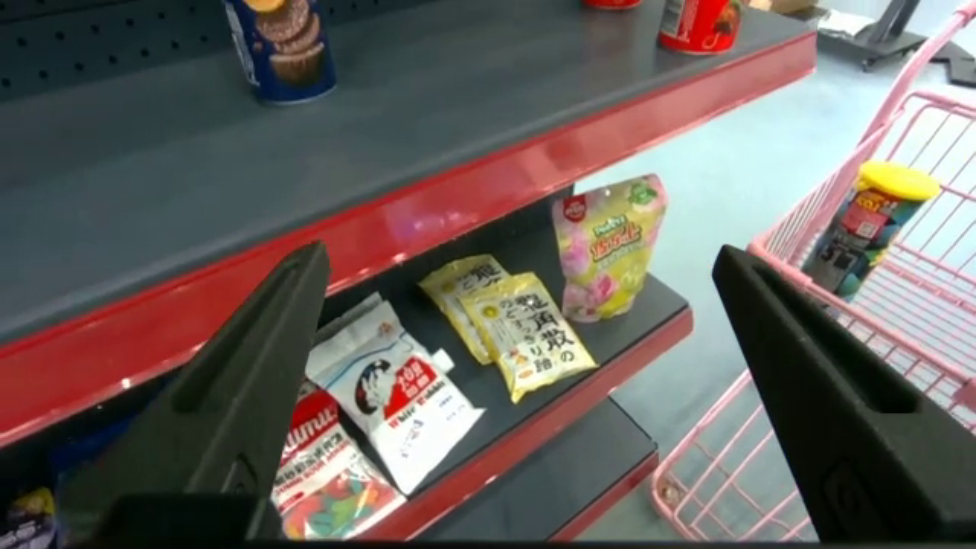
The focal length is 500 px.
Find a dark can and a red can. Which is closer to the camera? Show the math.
Dark can: at (276, 25), depth ~ 33.8 cm
Red can: at (699, 22), depth ~ 41.3 cm
Compare the depths: 33.8 < 41.3
Answer: dark can
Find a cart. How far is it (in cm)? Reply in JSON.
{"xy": [723, 488], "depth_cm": 99.6}
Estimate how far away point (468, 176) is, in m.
0.313
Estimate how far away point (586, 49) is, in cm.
43.2
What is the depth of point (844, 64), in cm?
263.4
